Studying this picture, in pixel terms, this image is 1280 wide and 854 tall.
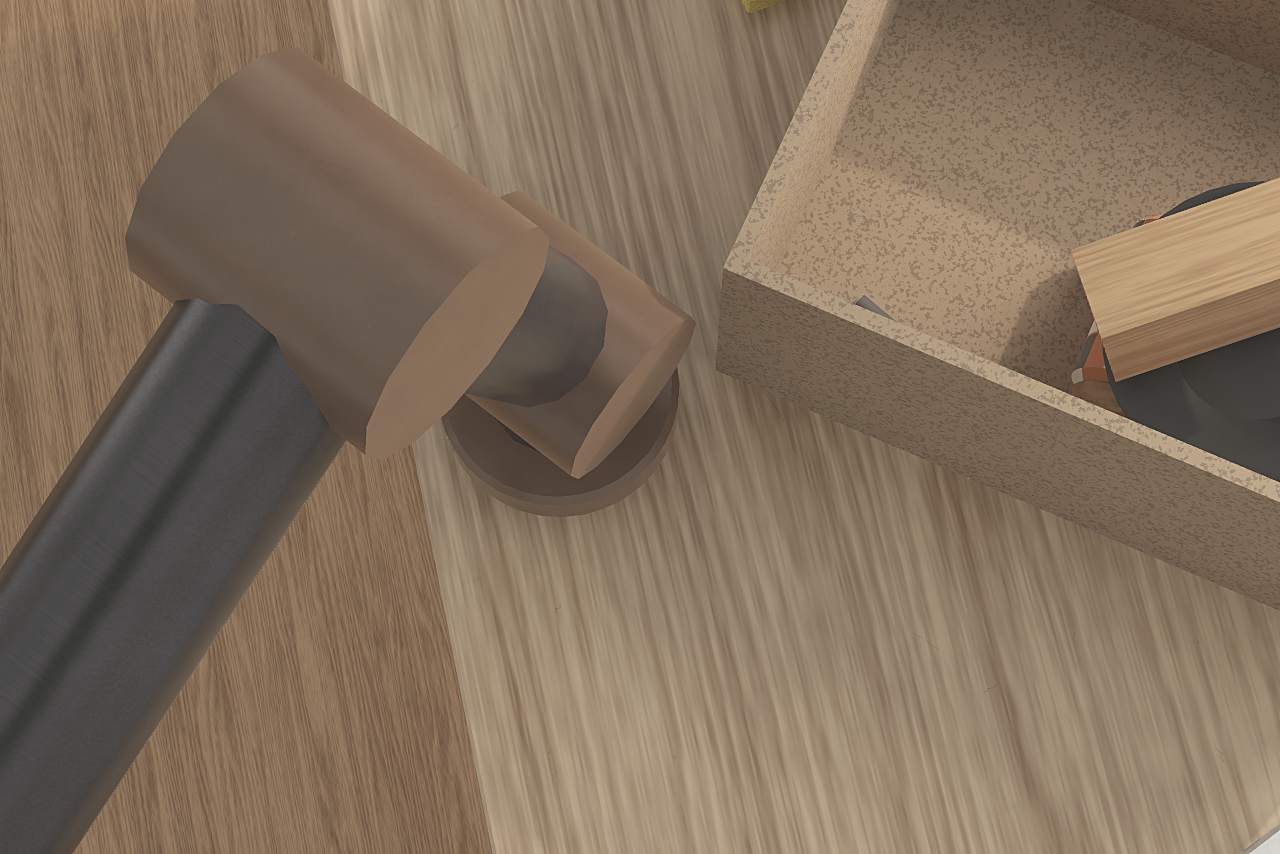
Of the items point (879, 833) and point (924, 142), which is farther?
point (924, 142)

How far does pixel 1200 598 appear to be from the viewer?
45.97 inches

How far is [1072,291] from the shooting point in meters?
1.211

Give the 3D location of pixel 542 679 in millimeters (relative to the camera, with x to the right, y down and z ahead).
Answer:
(-52, 135, 1160)

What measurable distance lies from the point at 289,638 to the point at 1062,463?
941 millimetres

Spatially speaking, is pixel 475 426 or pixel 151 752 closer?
pixel 475 426

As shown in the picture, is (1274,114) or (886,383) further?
(1274,114)

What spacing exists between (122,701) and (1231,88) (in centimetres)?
77.4

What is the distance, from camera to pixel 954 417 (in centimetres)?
109.9

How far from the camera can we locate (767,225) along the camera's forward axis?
3.496ft

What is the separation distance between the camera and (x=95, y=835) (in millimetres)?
1823

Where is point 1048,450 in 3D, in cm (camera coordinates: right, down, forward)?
(20.4, 1.2, 108.3)

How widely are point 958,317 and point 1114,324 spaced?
0.584 ft

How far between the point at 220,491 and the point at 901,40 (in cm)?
64.7

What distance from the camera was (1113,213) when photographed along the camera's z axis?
4.011 ft

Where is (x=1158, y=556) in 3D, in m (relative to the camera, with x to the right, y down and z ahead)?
(0.279, 0.070, 1.169)

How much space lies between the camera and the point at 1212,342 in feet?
3.522

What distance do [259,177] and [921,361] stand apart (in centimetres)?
42.2

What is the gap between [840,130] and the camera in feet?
4.033

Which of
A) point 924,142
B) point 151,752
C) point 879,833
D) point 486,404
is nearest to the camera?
point 486,404

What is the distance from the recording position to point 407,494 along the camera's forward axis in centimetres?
189.7

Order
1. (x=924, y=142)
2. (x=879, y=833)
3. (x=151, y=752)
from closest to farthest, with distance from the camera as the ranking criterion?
1. (x=879, y=833)
2. (x=924, y=142)
3. (x=151, y=752)

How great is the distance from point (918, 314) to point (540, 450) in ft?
0.859
